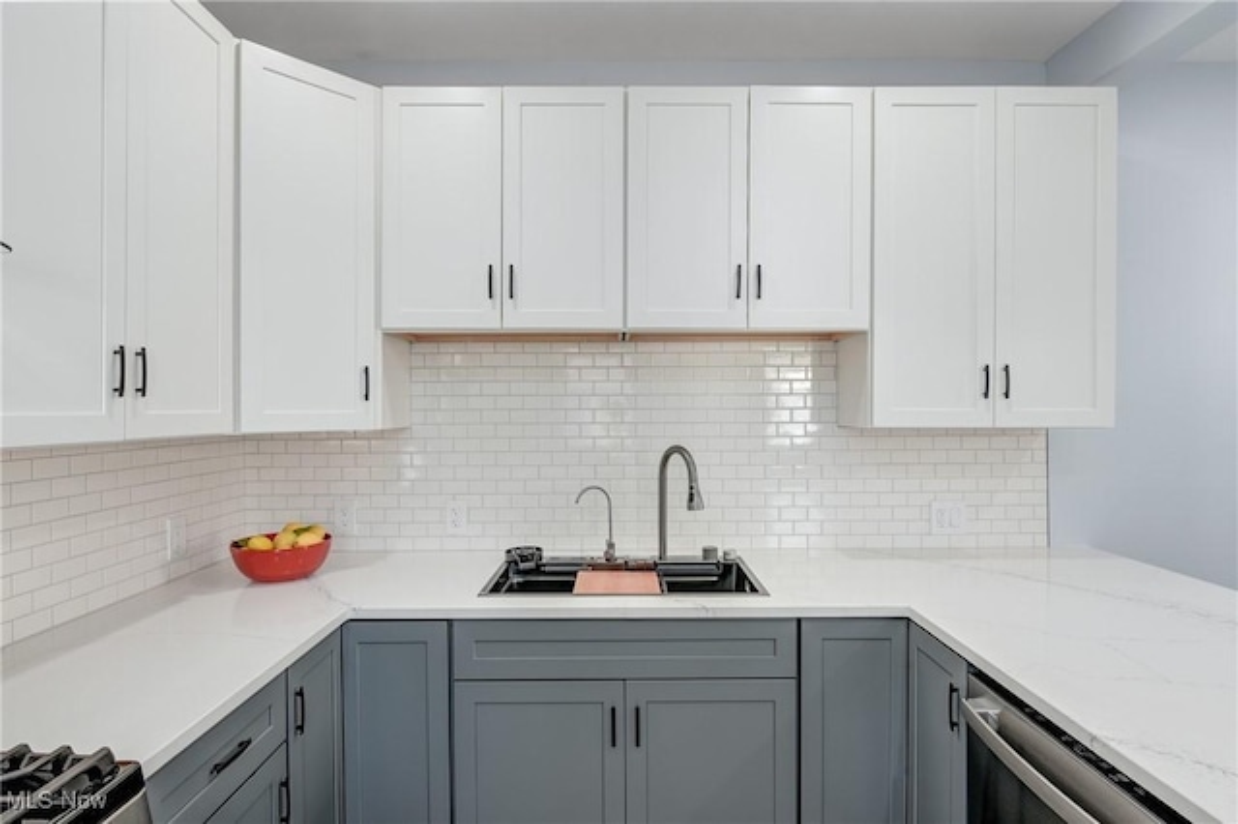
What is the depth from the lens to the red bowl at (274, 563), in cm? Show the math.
Edges: (229, 552), (330, 551)
Physical size parallel to the image plane ~ 28.6 cm
Size in the image = sqrt((330 - 229)**2 + (552 - 551)**2) = 101 px
Focal length ~ 720 px
Depth = focal length * physical size / size in the image = 720 * 28.6 / 101 = 203.9 cm
